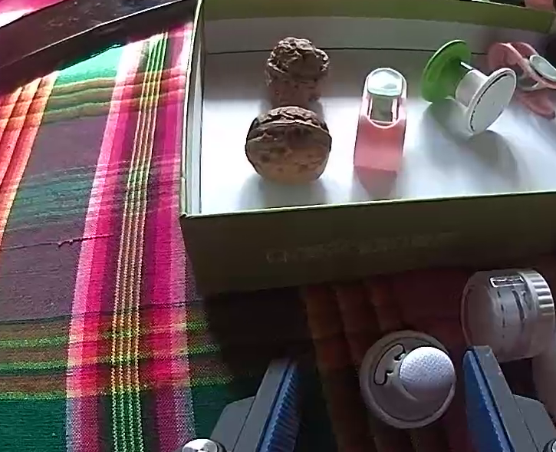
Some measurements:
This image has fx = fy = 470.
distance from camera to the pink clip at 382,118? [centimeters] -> around 17.4 centimeters
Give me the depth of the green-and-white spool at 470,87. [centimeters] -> around 18.1 centimeters
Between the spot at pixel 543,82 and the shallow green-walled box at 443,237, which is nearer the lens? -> the shallow green-walled box at 443,237
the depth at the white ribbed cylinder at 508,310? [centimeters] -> around 11.2 centimeters
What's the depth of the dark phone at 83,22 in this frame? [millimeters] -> around 248 millimeters
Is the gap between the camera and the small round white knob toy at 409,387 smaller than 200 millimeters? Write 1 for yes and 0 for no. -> 1
